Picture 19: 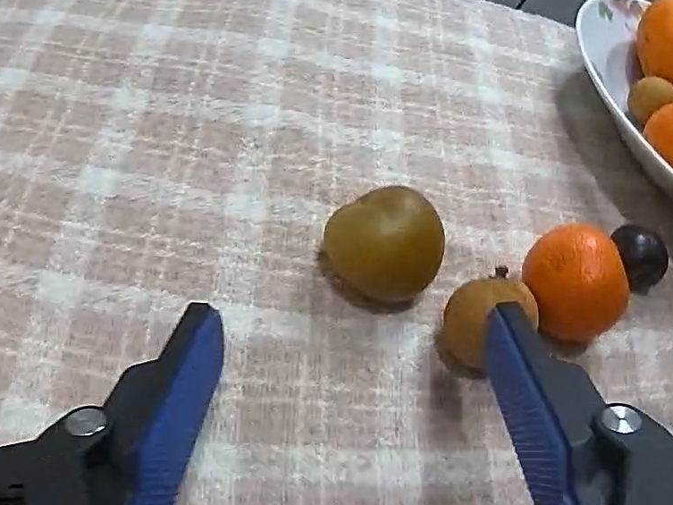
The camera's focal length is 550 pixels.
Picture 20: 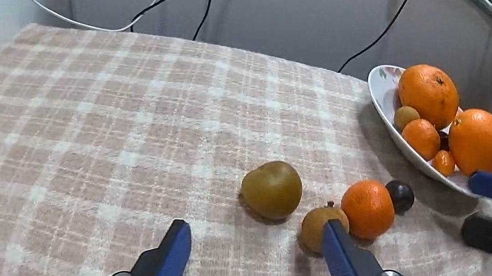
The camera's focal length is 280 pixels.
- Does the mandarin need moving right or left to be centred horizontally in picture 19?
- Left
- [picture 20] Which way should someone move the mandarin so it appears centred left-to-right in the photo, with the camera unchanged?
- Left
